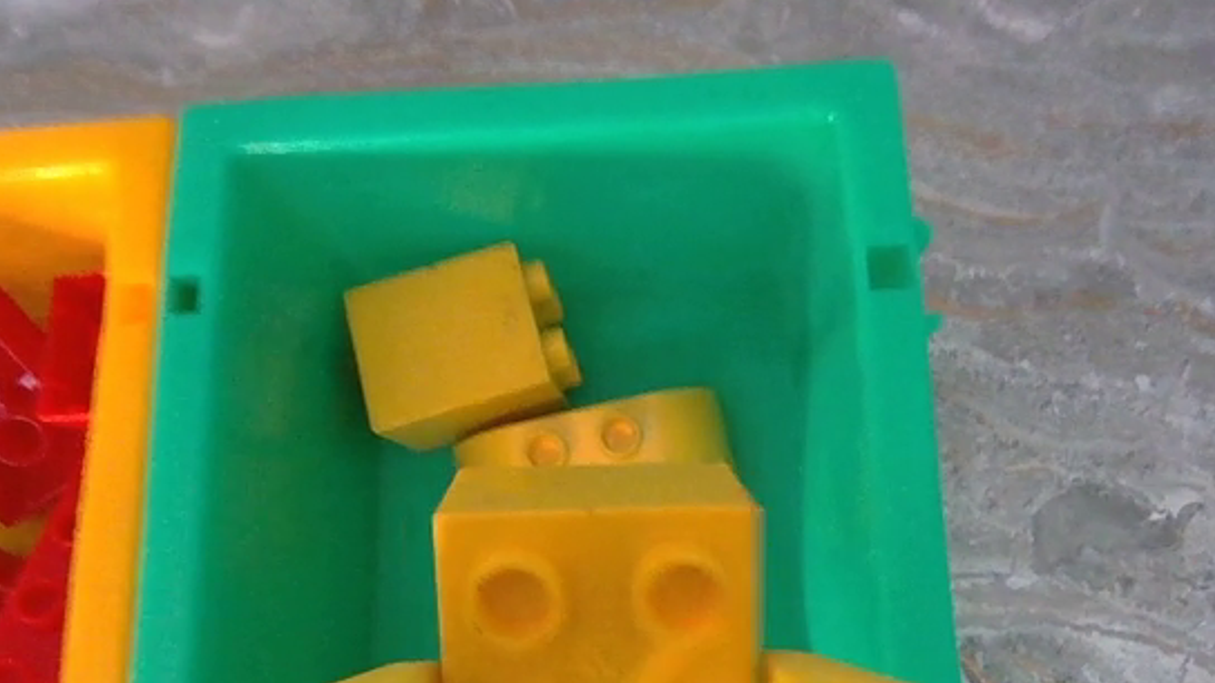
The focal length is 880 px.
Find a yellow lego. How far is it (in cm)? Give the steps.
Pixel: (463, 351)
Edge pixels: (361, 378), (562, 317)
Apparent size = √((562 - 361)² + (378 - 317)²) = 210 px
Physical size ≈ 4.5 cm
Depth = focal length · physical size / apparent size = 880 · 4.5 / 210 = 18.9 cm
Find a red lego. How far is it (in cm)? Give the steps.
Pixel: (77, 306)
Edge pixels: (59, 422), (79, 276)
Apparent size = √((79 - 59)² + (422 - 276)²) = 147 px
Physical size ≈ 3.1 cm
Depth = focal length · physical size / apparent size = 880 · 3.1 / 147 = 18.6 cm
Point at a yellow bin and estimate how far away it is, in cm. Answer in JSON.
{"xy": [16, 210], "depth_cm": 16.7}
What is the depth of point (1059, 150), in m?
0.21
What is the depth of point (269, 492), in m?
0.15
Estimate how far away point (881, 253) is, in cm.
13.1
